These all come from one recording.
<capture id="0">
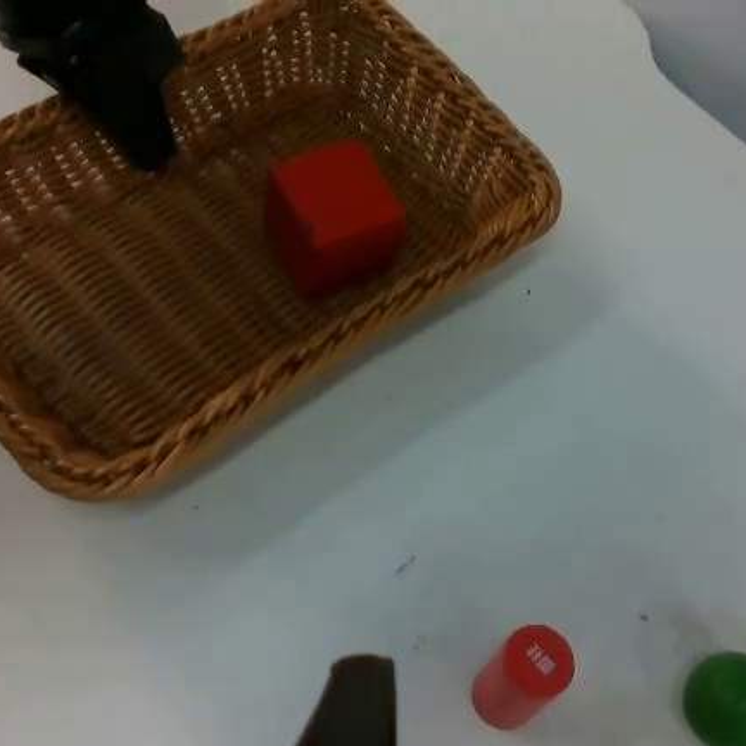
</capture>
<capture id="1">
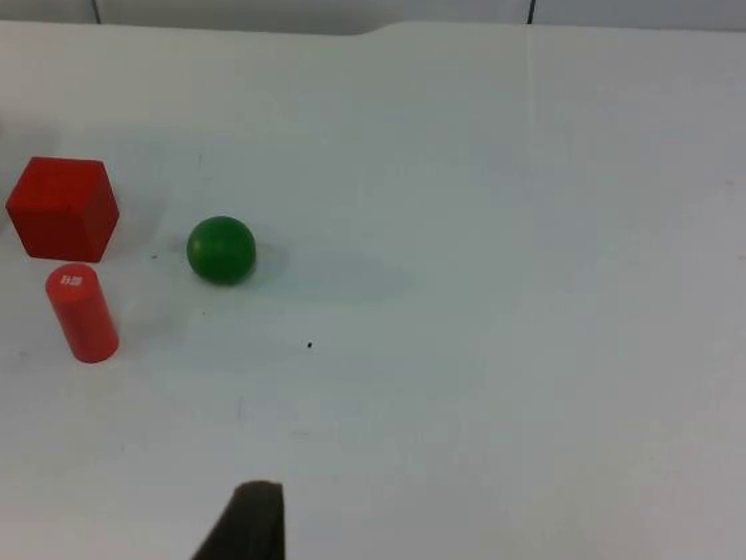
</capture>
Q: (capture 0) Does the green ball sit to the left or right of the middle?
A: Right
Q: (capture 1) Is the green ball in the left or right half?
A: Left
